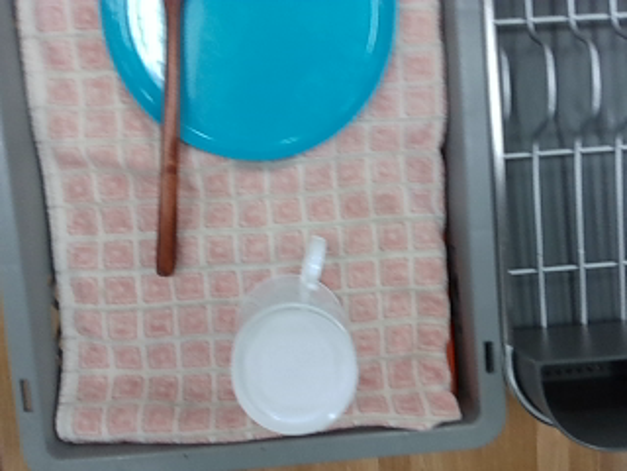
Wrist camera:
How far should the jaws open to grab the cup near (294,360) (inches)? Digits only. 2.5
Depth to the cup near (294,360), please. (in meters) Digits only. 0.314
